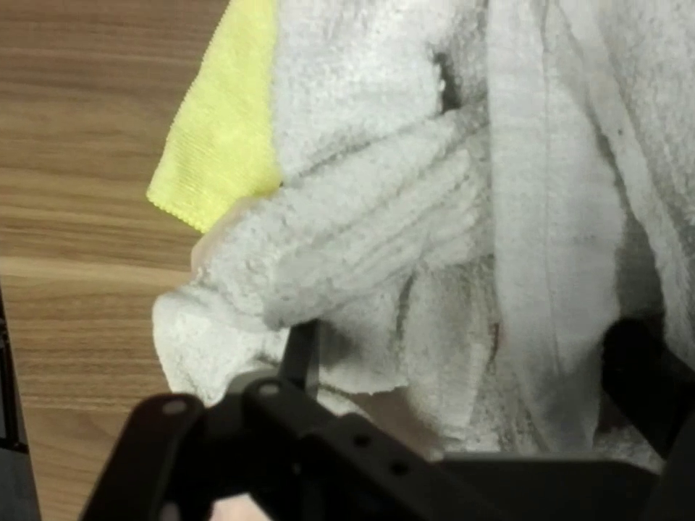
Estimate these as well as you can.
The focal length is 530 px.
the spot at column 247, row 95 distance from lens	22 cm
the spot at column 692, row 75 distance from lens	11 cm
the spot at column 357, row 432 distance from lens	9 cm
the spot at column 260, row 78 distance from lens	22 cm
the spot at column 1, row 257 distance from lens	28 cm
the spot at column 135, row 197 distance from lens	25 cm
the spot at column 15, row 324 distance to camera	29 cm
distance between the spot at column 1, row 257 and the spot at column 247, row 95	17 cm
